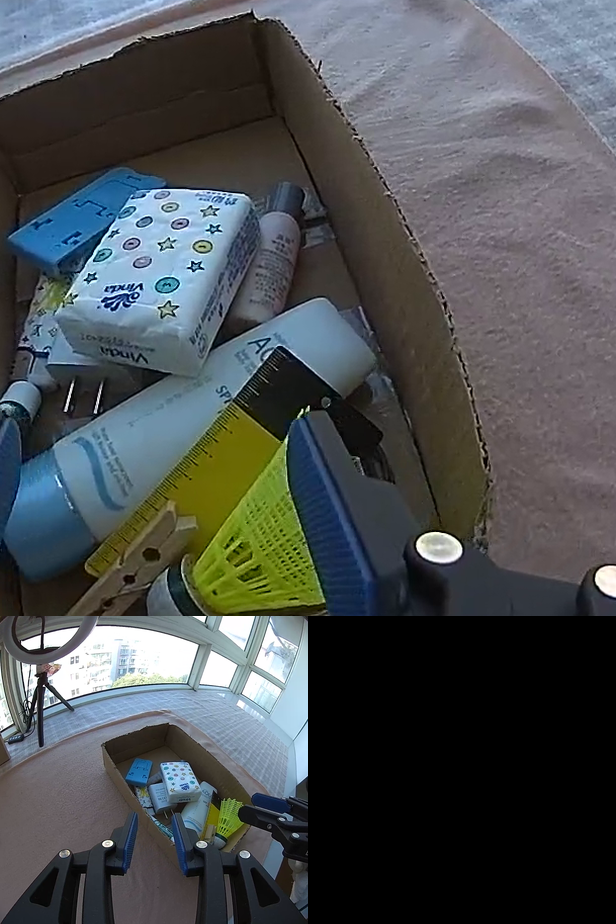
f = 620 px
1. Tell me how far into the scene the small pink-capped bottle seen at (274, 261) sits, measured from the camera. A rough figure will do.
25 cm, roughly.
2. Is the tissue pack seen at (157, 284) less than 32 cm out from the lens? (yes/no)
Yes.
3. Can you tell how far the yellow shuttlecock seen at (264, 539) is from the camera? A rough figure will do.
The camera is 16 cm from the yellow shuttlecock seen at (264, 539).
4. Is point (71, 18) at less than 100 cm from the camera? (yes/no)
Yes.
5. What's the spatial distance between the tissue pack seen at (157, 284) and point (71, 18)? A rough figure will do.
35 cm or so.
6. the depth at point (528, 343)? A rough figure will do.
Roughly 25 cm.
